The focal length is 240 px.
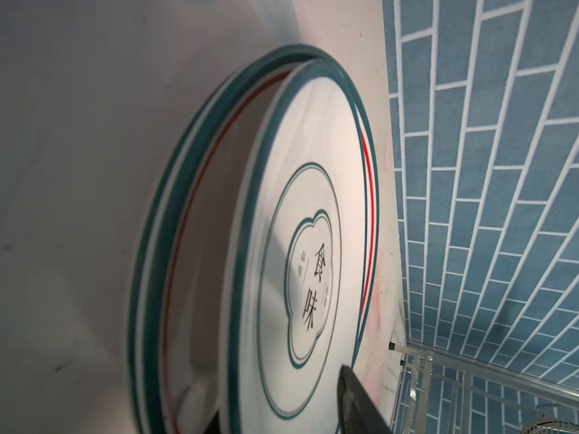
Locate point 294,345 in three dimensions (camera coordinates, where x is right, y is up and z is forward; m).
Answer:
(0.003, -0.071, 0.140)

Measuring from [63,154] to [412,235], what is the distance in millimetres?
564

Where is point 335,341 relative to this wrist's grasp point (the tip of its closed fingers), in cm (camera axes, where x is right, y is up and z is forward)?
(3.5, -3.9, 10.1)

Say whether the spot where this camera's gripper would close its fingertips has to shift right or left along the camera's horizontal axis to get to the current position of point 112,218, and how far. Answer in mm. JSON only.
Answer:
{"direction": "left", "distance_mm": 54}

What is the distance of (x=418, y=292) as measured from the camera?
2.161ft

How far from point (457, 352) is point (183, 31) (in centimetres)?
107.5

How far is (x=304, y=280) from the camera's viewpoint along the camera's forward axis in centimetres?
14.4

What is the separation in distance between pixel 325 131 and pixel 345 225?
0.080 meters

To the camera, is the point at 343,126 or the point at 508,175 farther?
the point at 508,175

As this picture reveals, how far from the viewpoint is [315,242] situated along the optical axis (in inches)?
5.97

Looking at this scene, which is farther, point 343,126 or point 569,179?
point 569,179

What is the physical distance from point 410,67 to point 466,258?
38.4cm

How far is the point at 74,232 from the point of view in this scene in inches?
2.57

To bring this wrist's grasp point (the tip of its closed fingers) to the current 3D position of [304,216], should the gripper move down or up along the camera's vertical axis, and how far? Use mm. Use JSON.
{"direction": "up", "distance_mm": 56}

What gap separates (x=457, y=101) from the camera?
327mm

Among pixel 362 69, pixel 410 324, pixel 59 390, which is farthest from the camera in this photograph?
pixel 410 324

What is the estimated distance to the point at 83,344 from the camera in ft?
0.222

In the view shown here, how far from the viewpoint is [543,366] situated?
0.652 m

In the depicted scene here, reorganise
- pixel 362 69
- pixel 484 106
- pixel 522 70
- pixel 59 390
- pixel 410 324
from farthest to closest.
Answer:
pixel 410 324
pixel 484 106
pixel 522 70
pixel 362 69
pixel 59 390

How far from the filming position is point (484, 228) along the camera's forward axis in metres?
0.434

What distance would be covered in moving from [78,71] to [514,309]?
0.786 meters

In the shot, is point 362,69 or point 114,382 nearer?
point 114,382

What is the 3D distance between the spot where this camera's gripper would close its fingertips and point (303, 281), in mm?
55

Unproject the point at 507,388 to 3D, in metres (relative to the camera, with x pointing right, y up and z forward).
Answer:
(0.684, -0.501, 0.713)

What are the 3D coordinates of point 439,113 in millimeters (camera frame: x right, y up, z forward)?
(212, 136, 346)

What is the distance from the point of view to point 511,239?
16.72 inches

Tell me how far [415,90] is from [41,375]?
417mm
